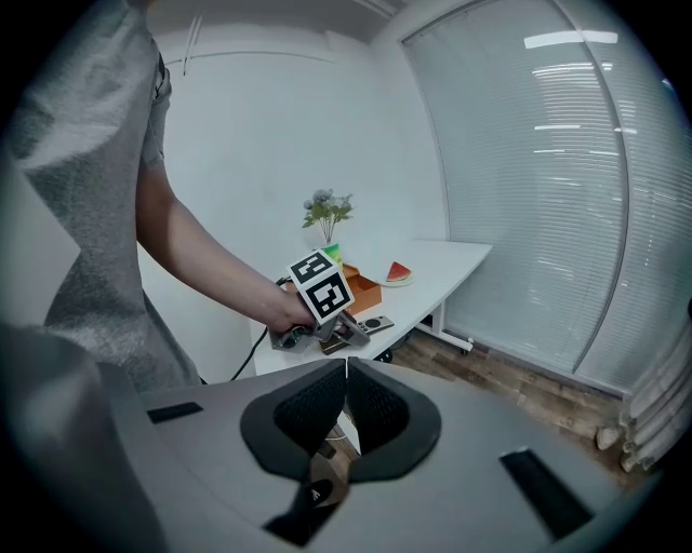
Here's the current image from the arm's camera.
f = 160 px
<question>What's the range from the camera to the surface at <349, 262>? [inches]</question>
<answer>Approximately 36.8 inches</answer>
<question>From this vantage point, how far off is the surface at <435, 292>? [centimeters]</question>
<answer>Approximately 45.9 centimeters</answer>
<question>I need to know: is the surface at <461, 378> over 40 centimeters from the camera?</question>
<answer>Yes</answer>
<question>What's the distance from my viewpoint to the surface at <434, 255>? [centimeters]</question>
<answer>Approximately 77.6 centimeters</answer>
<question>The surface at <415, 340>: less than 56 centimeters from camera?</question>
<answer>No</answer>
